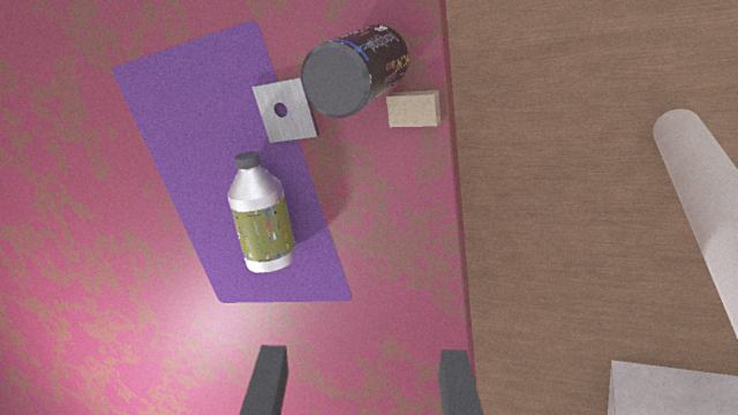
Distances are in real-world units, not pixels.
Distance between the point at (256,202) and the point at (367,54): 0.252 m
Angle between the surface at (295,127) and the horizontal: 0 deg
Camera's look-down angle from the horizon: 56 deg
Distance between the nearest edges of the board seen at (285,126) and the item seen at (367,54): 0.065 m
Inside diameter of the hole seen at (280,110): 0.019 m
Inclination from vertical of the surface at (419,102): 89 deg
